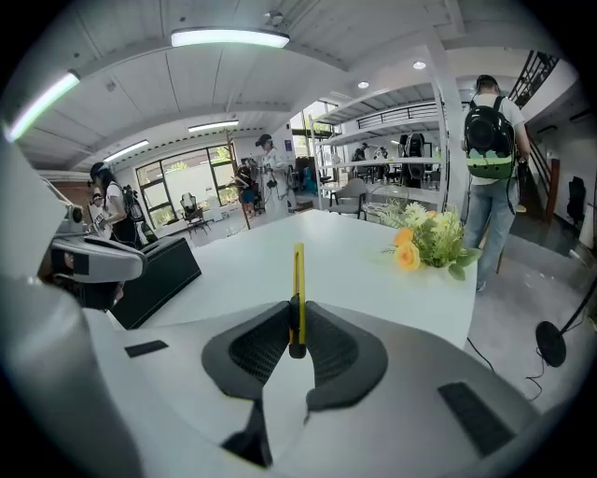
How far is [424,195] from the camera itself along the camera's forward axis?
4.263 feet

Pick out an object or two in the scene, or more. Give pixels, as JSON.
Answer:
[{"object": "slim yellow utility knife", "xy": [298, 286]}]

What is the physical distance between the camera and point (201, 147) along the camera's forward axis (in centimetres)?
389.2

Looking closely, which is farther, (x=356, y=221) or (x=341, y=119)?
(x=341, y=119)

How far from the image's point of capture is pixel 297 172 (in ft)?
17.358

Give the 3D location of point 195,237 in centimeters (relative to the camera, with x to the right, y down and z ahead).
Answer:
(-279.4, 2.5, 327.4)

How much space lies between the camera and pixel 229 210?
469.6cm

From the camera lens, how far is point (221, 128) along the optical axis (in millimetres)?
3522

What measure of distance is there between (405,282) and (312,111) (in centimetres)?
778.7

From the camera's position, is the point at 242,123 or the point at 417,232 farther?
the point at 242,123

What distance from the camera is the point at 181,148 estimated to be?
11.244 ft

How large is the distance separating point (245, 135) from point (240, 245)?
212.68 inches

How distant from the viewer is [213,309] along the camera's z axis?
0.652 ft

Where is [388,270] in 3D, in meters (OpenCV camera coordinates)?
(0.157, 0.060, 0.223)

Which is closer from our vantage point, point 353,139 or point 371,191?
point 371,191

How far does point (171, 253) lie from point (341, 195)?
202.6cm

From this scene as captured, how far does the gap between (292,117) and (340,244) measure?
4.446 metres

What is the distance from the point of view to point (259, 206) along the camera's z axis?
176.80 inches
